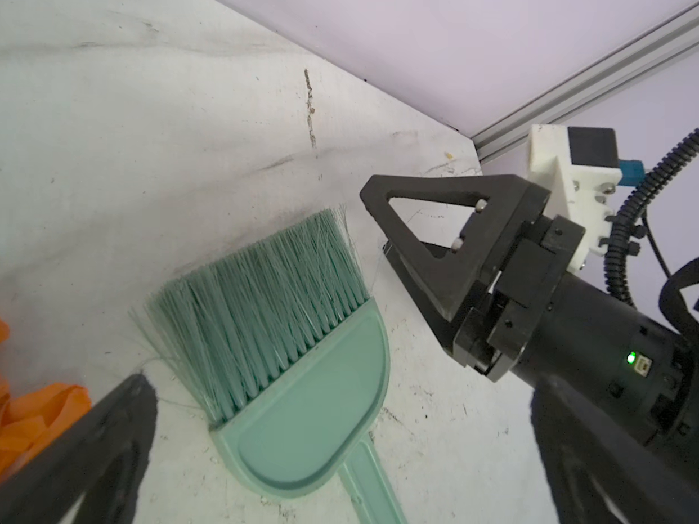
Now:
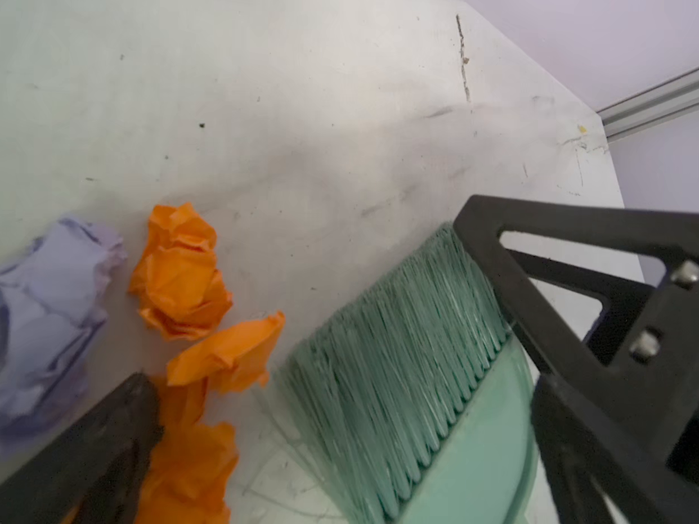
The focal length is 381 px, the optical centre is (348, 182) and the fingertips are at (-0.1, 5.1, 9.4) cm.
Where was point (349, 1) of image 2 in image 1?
[174, 73]
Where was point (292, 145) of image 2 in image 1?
[92, 219]
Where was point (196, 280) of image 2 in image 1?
out of view
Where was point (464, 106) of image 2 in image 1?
[308, 153]
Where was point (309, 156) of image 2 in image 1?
[112, 226]
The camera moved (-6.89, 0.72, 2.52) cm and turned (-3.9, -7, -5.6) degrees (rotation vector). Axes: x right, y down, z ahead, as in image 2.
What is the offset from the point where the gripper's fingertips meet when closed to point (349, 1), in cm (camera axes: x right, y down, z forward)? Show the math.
In image 1: (174, 73)
Lens distortion: small
With the camera's turn undone = (174, 73) rotated by (3.9, 7, 5.6) degrees = (236, 36)
Parallax in x = 236 − 349 = -113 px
Pixels from centre = 236 − 348 = -112 px
Depth = (focal length × move right − pixels from centre × move ahead) / parallax = (381 × (-6.89) − (-112) × 2.52) / (-113) = (-2625.09 − (-282.24)) / (-113) = -2342.85 / (-113) = 20.7 cm
Right of the camera ≈ 0.1 cm
Down from the camera ≈ -9.3 cm
Offset = (right, down, depth) − fingertips = (0.1, -9.3, 20.7) − (-0.1, 5.1, 9.4) = (0.2, -14.4, 11.3) cm
Between the fingers? no
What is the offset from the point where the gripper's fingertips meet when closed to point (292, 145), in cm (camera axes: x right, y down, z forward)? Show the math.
In image 1: (92, 219)
Lens distortion: small
With the camera's turn undone = (92, 219) rotated by (3.9, 7, 5.6) degrees = (154, 170)
Parallax in x = 154 − 292 = -138 px
Pixels from centre = 154 − 348 = -194 px
Depth = (focal length × move right − pixels from centre × move ahead) / parallax = (381 × (-6.89) − (-194) × 2.52) / (-138) = (-2625.09 − (-488.88)) / (-138) = -2136.21 / (-138) = 15.5 cm
Right of the camera = (x − centre x) × depth / focal length = (292 − 348) × 15.5 / 381 = -2.3 cm
Down from the camera = (y − centre y) × depth / focal length = (145 − 182) × 15.5 / 381 = -1.5 cm
Offset = (right, down, depth) − fingertips = (-2.3, -1.5, 15.5) − (-0.1, 5.1, 9.4) = (-2.2, -6.6, 6.1) cm
Between the fingers? no
